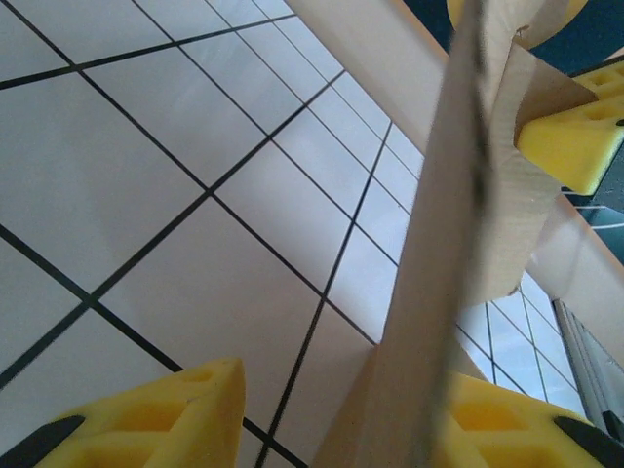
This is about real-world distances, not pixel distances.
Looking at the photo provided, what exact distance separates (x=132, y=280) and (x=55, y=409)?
58 mm

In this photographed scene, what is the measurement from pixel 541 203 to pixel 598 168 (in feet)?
0.134

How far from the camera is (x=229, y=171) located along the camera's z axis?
0.849ft

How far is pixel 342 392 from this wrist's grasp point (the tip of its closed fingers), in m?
0.142

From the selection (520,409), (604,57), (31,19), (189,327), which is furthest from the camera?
(604,57)

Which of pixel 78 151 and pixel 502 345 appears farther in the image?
pixel 502 345

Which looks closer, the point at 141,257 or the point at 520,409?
the point at 520,409

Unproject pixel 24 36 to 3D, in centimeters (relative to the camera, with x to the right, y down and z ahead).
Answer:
(-15.2, -10.6, 20.3)

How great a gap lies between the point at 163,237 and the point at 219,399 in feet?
0.462

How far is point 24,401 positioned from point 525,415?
0.482 feet

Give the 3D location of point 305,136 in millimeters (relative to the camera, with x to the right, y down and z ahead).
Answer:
(-4, -92, 357)

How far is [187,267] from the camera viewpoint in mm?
197

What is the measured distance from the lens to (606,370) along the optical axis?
649 millimetres

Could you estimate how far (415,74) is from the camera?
566 millimetres

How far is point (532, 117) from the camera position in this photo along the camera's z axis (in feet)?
0.577

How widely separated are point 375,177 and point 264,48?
0.179 metres

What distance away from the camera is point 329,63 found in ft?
1.677

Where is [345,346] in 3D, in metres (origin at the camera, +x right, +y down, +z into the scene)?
(0.023, 0.070, 0.246)

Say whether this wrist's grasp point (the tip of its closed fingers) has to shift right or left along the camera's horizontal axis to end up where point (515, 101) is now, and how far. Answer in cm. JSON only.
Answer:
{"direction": "right", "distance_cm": 9.1}

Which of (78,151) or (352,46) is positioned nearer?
(78,151)

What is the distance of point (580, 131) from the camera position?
0.523 feet

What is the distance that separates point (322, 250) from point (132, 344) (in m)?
0.153

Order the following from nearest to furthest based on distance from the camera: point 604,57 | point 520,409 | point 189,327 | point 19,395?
point 520,409
point 19,395
point 189,327
point 604,57

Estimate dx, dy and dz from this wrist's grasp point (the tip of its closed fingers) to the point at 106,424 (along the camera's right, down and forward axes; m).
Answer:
(-0.035, -0.003, -0.031)

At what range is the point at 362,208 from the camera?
359 mm

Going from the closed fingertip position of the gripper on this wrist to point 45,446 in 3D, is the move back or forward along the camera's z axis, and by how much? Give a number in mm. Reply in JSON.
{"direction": "back", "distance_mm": 37}

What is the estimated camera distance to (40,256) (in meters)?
0.153
